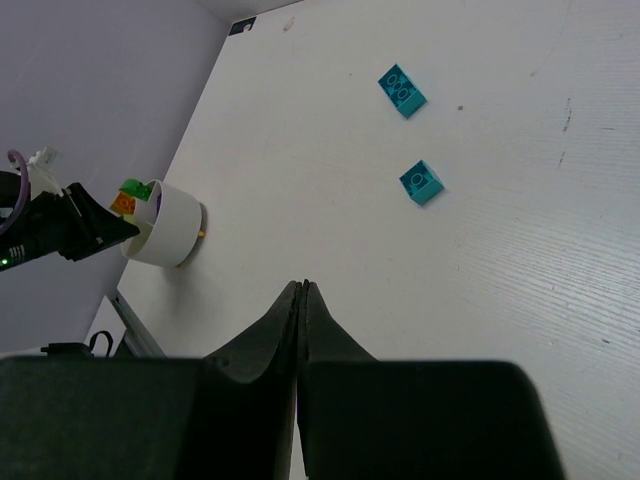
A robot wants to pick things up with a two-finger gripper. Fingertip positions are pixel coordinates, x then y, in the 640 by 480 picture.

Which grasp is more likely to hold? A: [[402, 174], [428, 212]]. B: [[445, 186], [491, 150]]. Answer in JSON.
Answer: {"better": "A", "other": "finger_hits_object"}

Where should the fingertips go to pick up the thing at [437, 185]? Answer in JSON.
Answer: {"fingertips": [[404, 200], [445, 168]]}

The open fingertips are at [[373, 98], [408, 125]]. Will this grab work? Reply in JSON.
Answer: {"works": false, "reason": "slips"}

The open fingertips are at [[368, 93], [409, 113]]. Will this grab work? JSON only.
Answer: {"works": false, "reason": "slips"}

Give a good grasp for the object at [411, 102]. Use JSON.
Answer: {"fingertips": [[387, 109], [420, 78]]}

